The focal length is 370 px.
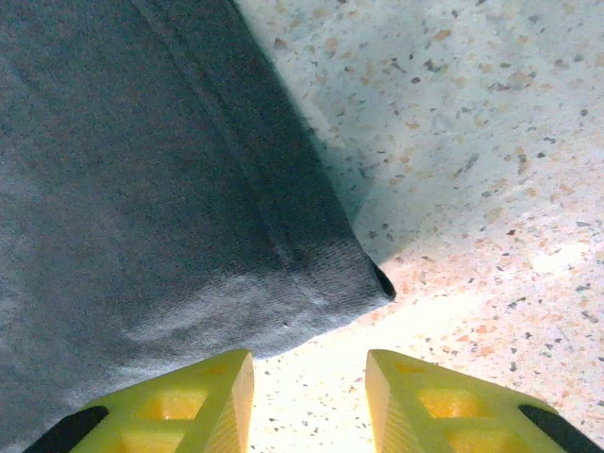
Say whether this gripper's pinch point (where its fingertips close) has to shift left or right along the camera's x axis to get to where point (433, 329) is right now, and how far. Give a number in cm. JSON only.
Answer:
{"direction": "right", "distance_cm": 4.2}

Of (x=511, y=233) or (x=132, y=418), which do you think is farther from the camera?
(x=511, y=233)

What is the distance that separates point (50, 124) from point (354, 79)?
99 millimetres

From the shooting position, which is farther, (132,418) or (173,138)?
(173,138)

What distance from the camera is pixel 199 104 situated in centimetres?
10.7

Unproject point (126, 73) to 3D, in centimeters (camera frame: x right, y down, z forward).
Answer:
(-5.2, -4.7, 10.9)

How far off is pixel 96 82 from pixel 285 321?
9.6 centimetres

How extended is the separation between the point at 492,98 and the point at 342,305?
7.2 cm

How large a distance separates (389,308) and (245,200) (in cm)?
5.8

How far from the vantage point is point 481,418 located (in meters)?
0.06

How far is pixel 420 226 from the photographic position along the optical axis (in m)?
0.11

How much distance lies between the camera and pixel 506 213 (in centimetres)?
10.3

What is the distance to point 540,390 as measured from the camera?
121 millimetres

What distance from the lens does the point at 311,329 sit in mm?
125

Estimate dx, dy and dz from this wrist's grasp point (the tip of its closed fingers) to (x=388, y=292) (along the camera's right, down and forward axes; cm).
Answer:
(2.5, -1.5, 2.1)

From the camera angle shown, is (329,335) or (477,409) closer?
(477,409)

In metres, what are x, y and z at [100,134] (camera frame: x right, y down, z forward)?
(-0.065, -0.031, 0.118)

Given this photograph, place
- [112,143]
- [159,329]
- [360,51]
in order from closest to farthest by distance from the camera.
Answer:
[360,51]
[112,143]
[159,329]

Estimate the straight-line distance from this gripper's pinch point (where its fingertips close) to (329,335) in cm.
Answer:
3.9

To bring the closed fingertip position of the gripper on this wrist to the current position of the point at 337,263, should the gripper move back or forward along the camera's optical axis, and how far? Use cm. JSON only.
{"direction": "forward", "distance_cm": 2.0}

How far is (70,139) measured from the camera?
0.397 feet

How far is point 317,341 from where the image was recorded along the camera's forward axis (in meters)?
0.13

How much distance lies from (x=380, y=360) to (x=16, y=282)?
0.15 metres

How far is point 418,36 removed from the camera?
92 millimetres

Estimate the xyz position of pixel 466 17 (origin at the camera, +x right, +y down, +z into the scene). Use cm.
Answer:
(3.9, -5.1, 8.8)

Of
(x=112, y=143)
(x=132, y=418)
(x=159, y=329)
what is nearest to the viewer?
(x=132, y=418)

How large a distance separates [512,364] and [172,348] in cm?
12.1
